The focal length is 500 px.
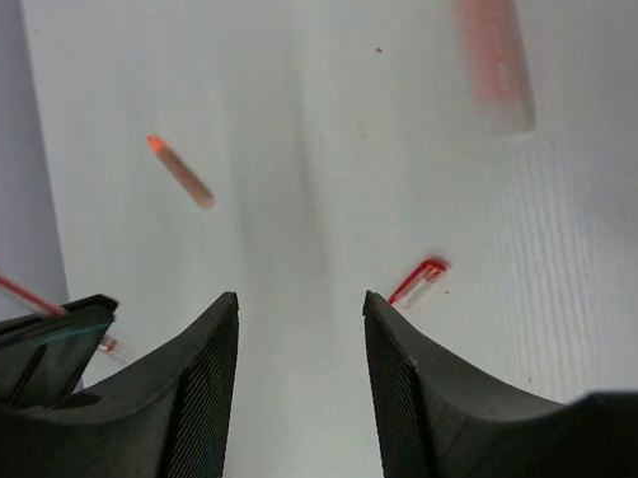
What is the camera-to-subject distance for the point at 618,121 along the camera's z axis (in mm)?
211

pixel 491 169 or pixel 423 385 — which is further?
pixel 491 169

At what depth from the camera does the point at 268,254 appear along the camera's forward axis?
37.4 centimetres

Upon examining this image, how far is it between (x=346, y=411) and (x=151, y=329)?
0.259 m

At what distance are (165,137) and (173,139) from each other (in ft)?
0.041

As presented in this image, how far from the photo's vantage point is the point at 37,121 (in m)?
0.695

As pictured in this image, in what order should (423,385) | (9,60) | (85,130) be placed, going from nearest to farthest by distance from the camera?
(423,385), (85,130), (9,60)

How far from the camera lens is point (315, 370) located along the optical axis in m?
0.359

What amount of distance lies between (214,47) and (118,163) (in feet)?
0.641

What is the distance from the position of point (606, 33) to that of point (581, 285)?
110 mm

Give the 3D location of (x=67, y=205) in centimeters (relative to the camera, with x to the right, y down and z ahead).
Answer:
(-31.7, -4.3, 61.6)

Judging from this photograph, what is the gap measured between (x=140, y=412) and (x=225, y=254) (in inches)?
13.77

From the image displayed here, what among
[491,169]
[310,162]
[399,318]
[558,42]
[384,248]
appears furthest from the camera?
[310,162]

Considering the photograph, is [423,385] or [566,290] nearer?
[423,385]

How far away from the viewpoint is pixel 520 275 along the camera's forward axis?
0.249 metres

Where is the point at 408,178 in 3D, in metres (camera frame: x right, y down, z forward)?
(0.051, -0.034, 0.283)

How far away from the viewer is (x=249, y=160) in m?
0.371

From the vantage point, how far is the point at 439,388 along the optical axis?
79 mm

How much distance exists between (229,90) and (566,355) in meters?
0.285

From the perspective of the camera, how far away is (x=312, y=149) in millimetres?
328

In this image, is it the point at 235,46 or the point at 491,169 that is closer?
the point at 491,169

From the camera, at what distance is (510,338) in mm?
258

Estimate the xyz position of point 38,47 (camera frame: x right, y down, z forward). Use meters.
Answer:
(-0.351, -0.240, 0.606)
